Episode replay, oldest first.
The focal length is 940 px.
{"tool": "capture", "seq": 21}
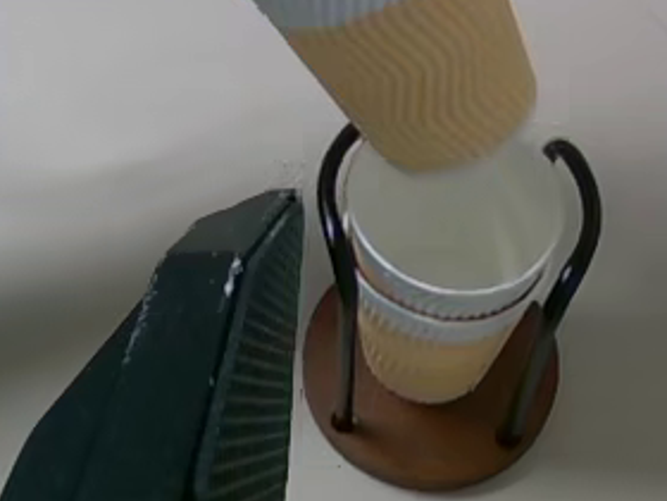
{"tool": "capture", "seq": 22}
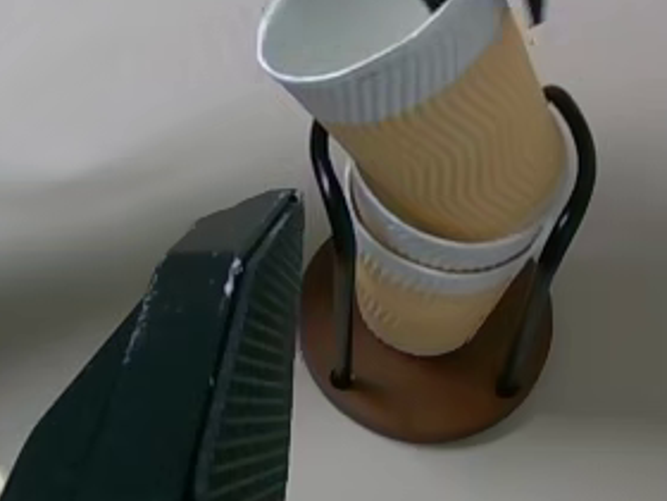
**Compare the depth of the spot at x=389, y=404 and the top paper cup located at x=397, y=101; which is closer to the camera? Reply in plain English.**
The top paper cup located at x=397, y=101 is closer to the camera.

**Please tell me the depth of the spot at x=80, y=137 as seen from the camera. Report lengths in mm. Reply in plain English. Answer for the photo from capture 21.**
Around 450 millimeters.

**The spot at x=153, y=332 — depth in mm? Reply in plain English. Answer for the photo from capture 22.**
74 millimeters from the camera.

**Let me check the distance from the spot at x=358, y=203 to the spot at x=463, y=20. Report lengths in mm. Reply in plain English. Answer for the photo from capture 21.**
The distance is about 81 millimeters.

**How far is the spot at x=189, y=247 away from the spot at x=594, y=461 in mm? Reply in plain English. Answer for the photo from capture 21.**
~325 millimeters

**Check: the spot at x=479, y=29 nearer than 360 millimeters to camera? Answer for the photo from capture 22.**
yes

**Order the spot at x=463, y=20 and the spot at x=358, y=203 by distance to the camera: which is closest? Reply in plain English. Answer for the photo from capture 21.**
That would be the spot at x=463, y=20.

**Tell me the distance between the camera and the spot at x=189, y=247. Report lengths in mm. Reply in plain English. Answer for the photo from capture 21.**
84 millimeters.

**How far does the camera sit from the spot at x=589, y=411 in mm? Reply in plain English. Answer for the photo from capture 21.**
Looks like 385 millimeters.

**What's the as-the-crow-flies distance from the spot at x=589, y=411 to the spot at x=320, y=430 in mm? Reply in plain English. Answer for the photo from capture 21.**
The distance is about 108 millimeters.

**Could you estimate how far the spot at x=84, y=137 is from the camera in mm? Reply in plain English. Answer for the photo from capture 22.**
Maybe 439 millimeters.

